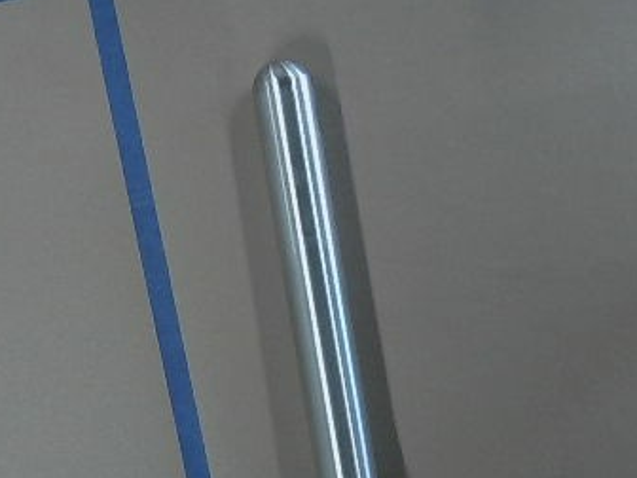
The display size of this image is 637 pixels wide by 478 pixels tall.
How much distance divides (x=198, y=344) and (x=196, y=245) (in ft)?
0.133

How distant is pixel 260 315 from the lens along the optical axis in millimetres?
363

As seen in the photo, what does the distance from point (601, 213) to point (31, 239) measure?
0.237 meters

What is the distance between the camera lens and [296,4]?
14.01 inches

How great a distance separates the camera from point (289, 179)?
1.141 ft

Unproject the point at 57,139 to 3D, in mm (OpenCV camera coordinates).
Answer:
(-104, -40, 347)

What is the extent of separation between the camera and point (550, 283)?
14.89 inches

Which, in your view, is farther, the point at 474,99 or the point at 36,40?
the point at 474,99

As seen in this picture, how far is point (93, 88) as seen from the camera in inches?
13.68

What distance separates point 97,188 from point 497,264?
168mm

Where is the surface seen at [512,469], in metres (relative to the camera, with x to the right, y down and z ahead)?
(0.083, 0.099, 0.382)

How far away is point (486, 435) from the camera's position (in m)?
0.379

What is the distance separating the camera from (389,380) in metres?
0.372

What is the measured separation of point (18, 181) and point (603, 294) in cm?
24.8

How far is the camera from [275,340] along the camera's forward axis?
14.35 inches

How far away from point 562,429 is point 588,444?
0.046 ft

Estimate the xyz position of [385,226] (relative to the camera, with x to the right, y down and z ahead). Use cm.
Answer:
(2.8, -0.5, 36.7)

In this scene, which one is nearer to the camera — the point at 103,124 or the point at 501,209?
the point at 103,124

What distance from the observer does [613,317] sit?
383 millimetres

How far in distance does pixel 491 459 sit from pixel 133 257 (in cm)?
17.5
